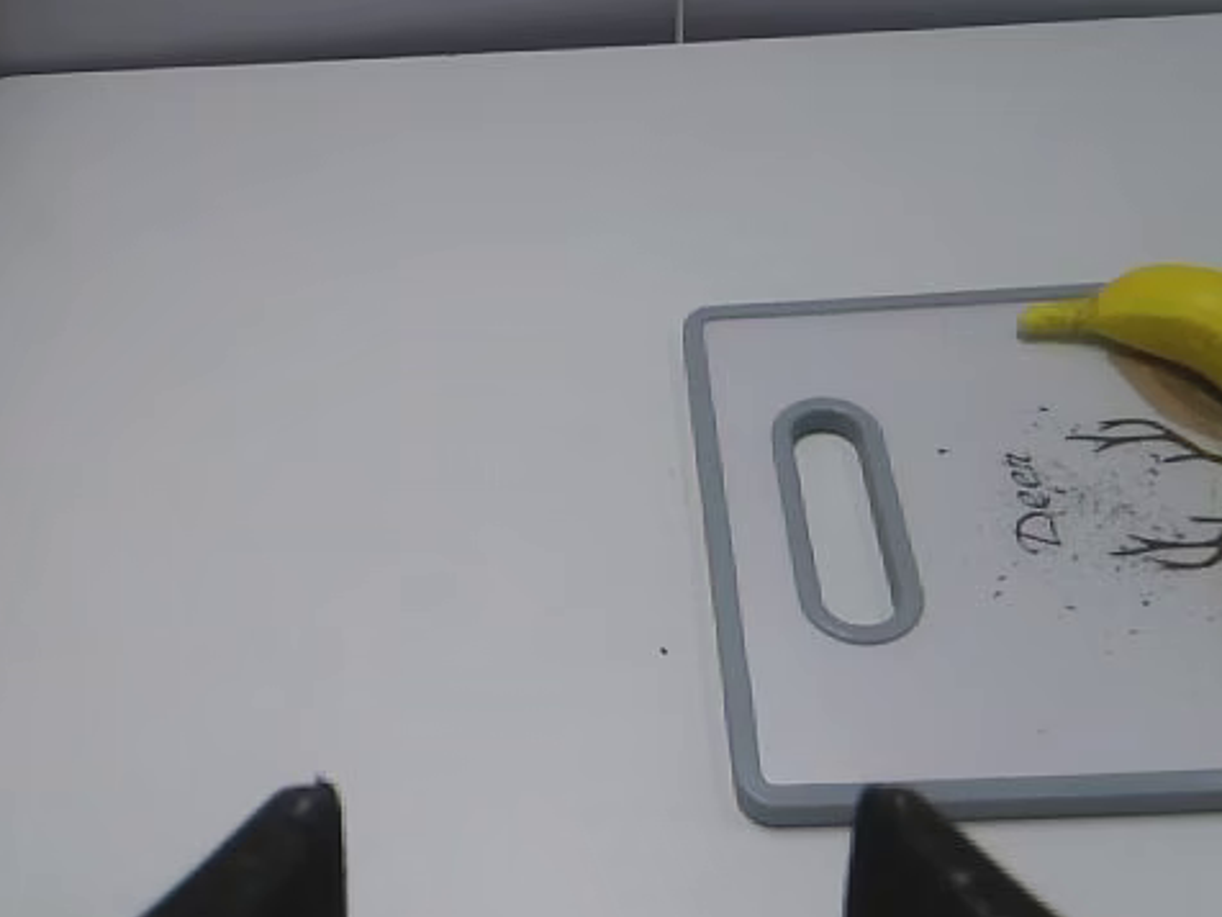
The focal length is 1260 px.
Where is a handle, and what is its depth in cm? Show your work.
Location: (817, 417)
Endpoints: (788, 535), (900, 507)
Apparent size = sqrt((900 - 788)^2 + (535 - 507)^2) = 115 px
Physical size ≈ 4.0 cm
Depth = focal length * physical size / apparent size = 1260 * 4.0 / 115 = 43.8 cm
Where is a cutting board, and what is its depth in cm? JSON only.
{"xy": [1092, 638], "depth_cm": 39.5}
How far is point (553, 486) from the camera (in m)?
0.456
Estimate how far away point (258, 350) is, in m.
0.511
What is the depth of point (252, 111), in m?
0.627
